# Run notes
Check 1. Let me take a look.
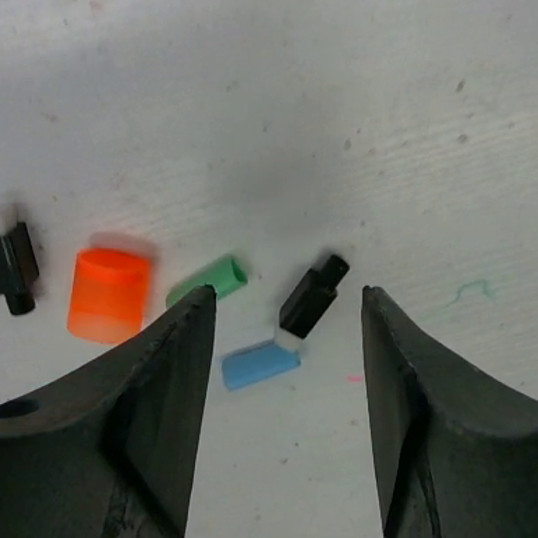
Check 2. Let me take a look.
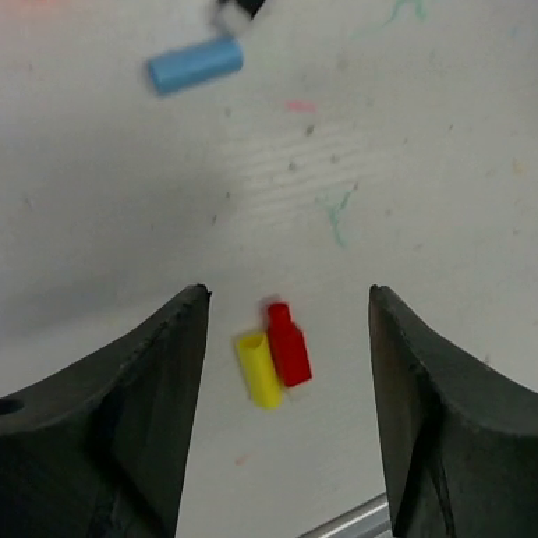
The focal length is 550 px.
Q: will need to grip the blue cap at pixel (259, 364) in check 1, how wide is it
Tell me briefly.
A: Something like 1.4 cm.
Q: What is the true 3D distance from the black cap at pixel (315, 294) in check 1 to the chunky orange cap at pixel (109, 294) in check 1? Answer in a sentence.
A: My estimate is 7.4 cm.
